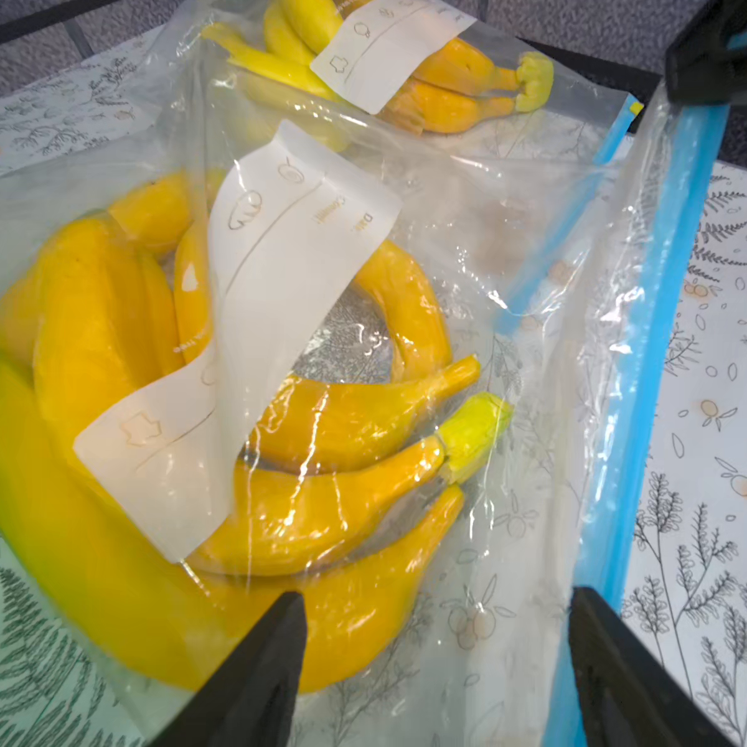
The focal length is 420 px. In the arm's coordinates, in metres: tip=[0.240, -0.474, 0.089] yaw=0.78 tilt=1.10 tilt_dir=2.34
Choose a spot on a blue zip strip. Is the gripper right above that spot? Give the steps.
Blue zip strip: at (663, 309)
Going straight down, the gripper lands at: (429, 643)
Offset right in the image ≈ 0.060 m
Offset up in the image ≈ 0.063 m
Image right, in the arm's axes = (cos(yaw), sin(yaw)) = (cos(0.78), sin(0.78)) = (0.711, 0.703)
Image up, in the arm's axes = (-sin(yaw), cos(yaw)) = (-0.703, 0.711)
Move = offset right × image right + offset up × image up = 0.060 × (0.711, 0.703) + 0.063 × (-0.703, 0.711) = (-0.002, 0.087) m
Target = tip + move = (0.240, -0.474) + (-0.002, 0.087) = (0.238, -0.387) m
Distance to move = √((-0.002)² + 0.087²) = 0.087 m
Lined up (within 0.02 m)? 0.087 ≥ 0.02, so no
